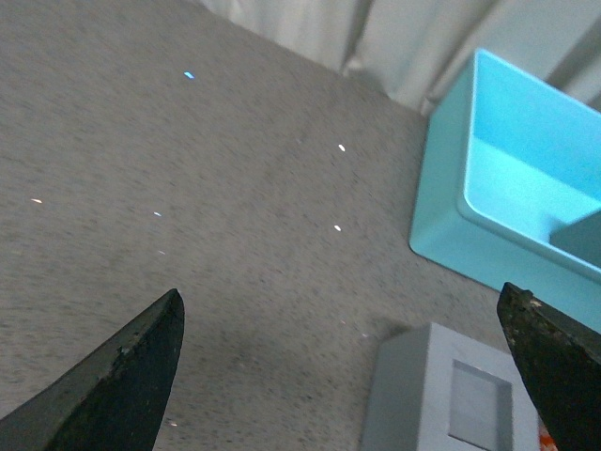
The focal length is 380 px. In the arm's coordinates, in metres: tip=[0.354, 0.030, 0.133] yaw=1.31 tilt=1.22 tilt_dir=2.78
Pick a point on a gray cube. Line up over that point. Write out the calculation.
Gray cube: pixel (449, 394)
Going straight down, the gripper lands at: (220, 439)
Gap right in the picture ~ 0.133 m
Gap up in the picture ~ 0.021 m
Picture right, in the arm's axes = (cos(yaw), sin(yaw)) = (cos(1.31), sin(1.31)) = (0.258, 0.966)
Picture up, in the arm's axes = (-sin(yaw), cos(yaw)) = (-0.966, 0.258)
Move = gap right * picture right + gap up * picture up = 0.133 * (0.258, 0.966) + 0.021 * (-0.966, 0.258) = (0.014, 0.134) m
New position = tip + move = (0.354, 0.030) + (0.014, 0.134) = (0.368, 0.164) m
Length of the move = sqrt(0.014**2 + 0.134**2) = 0.135 m
Lined up to begin with (within 0.02 m)? 0.135 >= 0.02, so no
